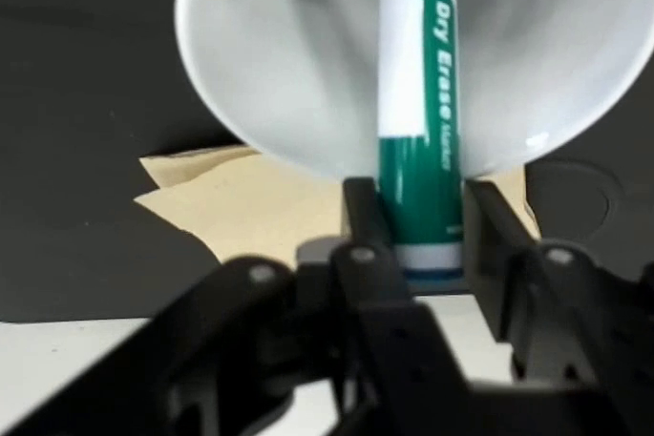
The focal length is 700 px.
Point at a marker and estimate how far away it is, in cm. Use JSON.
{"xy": [416, 42], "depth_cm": 15.3}
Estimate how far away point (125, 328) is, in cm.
55.4
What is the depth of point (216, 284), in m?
0.117
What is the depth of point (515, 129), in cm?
16.5
